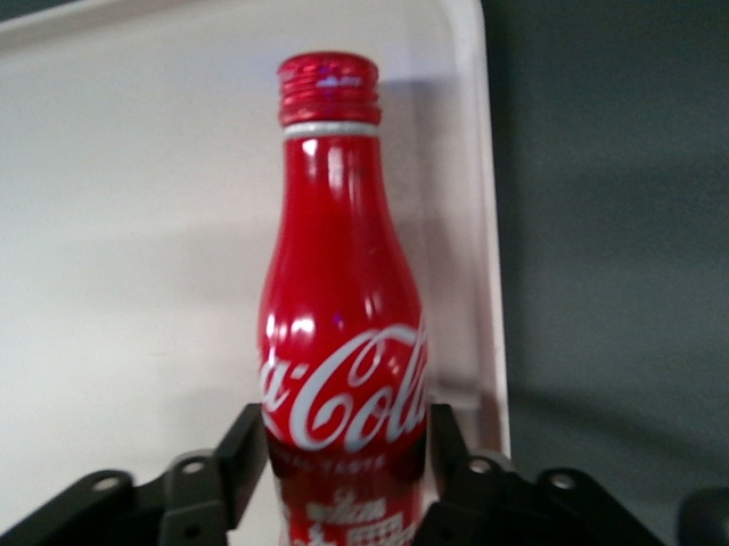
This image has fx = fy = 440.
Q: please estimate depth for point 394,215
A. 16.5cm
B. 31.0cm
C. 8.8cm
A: A.
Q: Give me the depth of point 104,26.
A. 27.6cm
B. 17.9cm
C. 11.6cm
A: B.
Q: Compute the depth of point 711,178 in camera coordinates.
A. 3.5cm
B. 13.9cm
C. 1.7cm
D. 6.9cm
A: B.
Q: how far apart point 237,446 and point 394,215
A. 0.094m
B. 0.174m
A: A.
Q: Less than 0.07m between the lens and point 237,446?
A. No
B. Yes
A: A.
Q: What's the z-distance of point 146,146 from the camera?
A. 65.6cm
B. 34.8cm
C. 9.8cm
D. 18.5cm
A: D.
